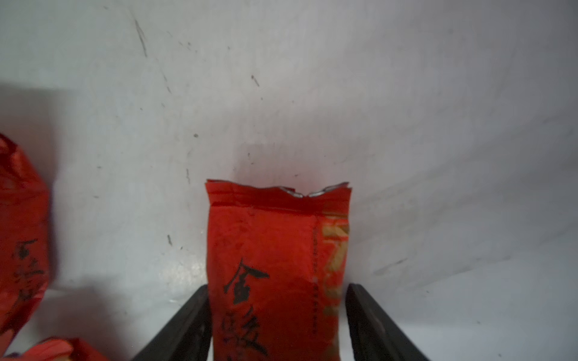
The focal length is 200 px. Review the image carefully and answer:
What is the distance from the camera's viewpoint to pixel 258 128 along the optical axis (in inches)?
3.55

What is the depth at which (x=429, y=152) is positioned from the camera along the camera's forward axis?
0.291 ft

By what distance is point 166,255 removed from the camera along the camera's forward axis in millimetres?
99

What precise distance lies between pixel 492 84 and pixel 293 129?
85 mm

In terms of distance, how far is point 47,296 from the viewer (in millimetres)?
105

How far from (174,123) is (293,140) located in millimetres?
54

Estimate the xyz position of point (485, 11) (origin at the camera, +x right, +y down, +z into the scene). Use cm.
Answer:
(8.2, -6.4, 8.1)

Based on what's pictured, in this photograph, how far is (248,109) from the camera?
8.9 cm

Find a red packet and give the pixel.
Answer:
(275,249)

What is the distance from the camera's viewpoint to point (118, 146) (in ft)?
0.306

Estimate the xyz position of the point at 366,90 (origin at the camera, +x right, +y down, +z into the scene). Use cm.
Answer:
(3.6, -3.6, 8.7)

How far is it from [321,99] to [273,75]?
0.023 meters

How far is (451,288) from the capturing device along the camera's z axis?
96 millimetres

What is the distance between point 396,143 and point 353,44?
0.142ft

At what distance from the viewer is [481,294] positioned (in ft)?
0.314

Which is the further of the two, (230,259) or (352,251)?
(352,251)
